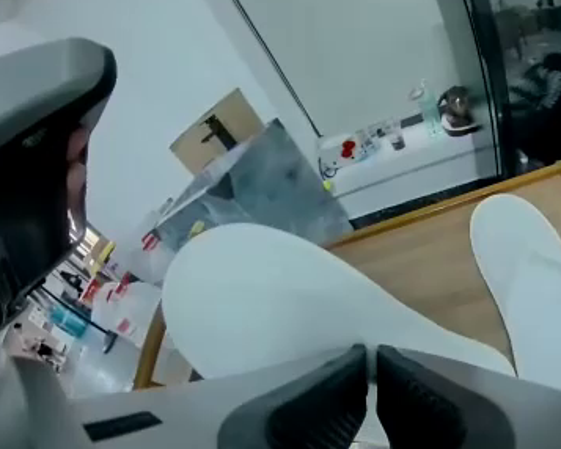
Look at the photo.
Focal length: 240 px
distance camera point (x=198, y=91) Approx. 44.2 inches
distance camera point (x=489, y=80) Approx. 14.6 inches
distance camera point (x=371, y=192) Approx. 47.5 inches
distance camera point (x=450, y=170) Approx. 37.0 inches
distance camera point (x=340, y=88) Approx. 42.6 inches
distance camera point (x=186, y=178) Approx. 61.3 inches
